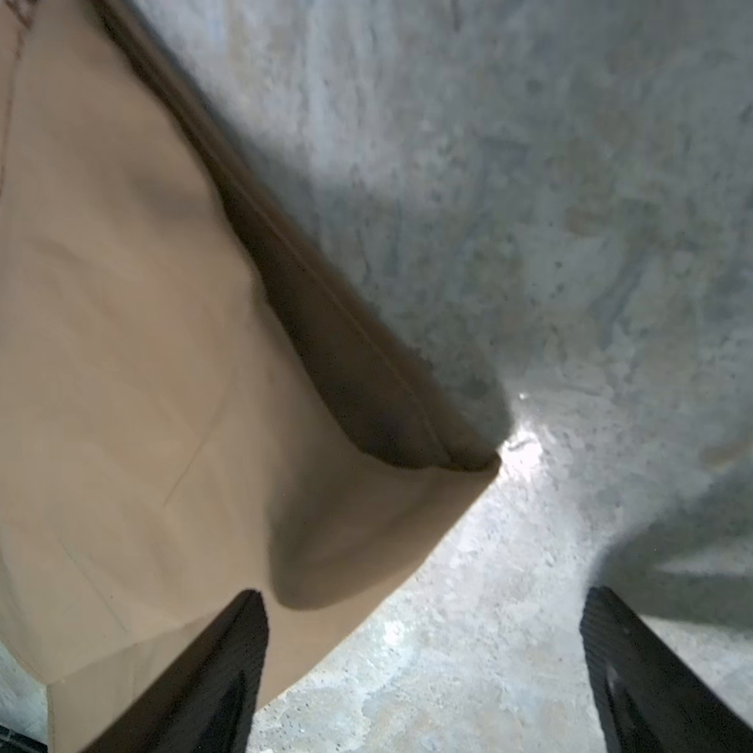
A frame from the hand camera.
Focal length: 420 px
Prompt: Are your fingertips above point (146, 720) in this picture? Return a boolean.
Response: true

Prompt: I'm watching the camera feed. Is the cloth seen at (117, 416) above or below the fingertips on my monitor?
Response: above

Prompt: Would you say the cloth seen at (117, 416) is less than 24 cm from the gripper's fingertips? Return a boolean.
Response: true

